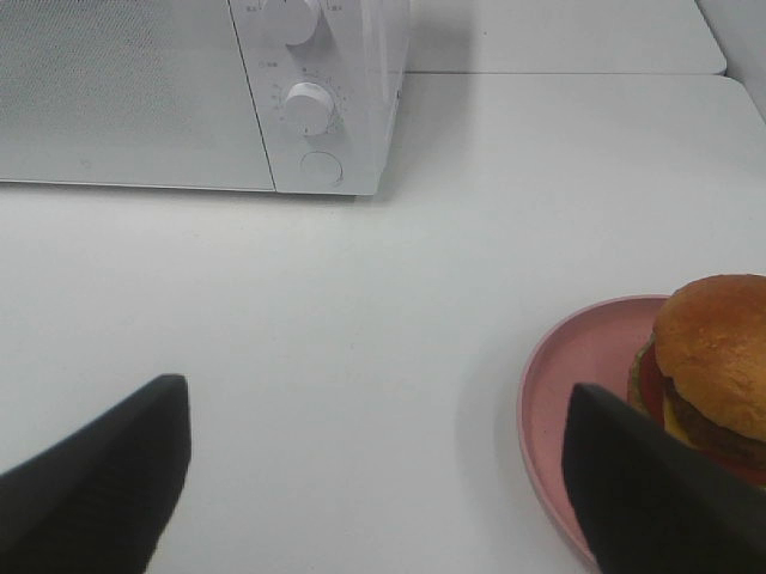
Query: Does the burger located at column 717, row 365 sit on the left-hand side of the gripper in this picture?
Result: No
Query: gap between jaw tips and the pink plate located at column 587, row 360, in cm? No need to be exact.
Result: The pink plate located at column 587, row 360 is 30 centimetres away.
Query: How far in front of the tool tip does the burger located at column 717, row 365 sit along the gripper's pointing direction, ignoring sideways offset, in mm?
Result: About 120 millimetres, forward only.
